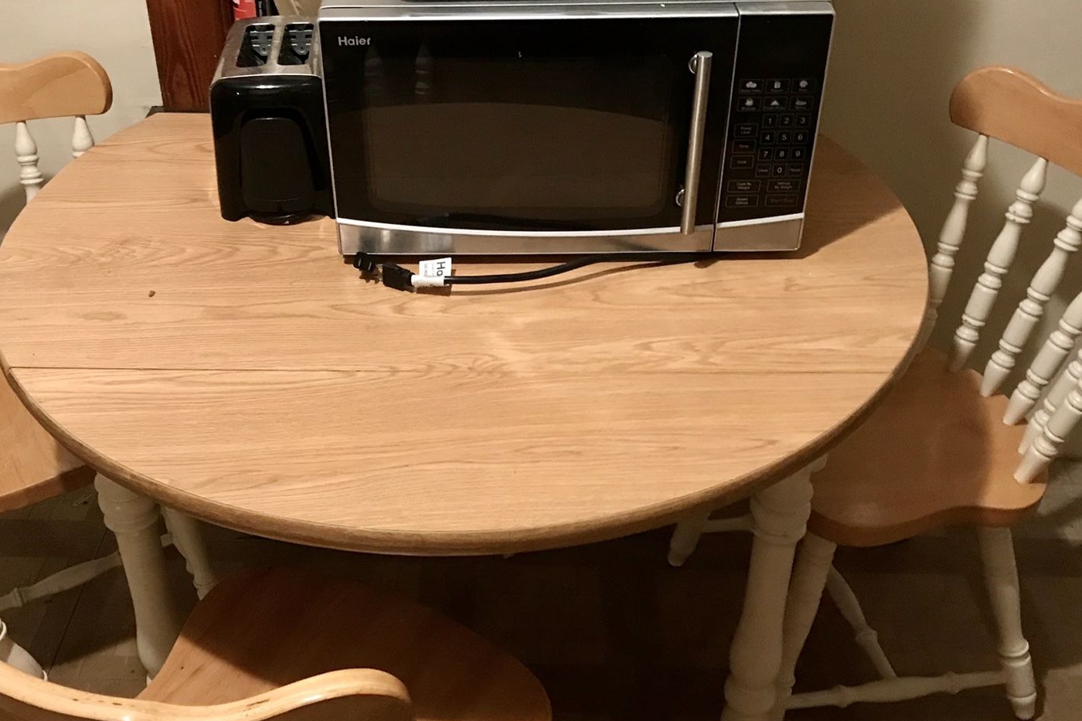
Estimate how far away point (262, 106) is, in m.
1.206
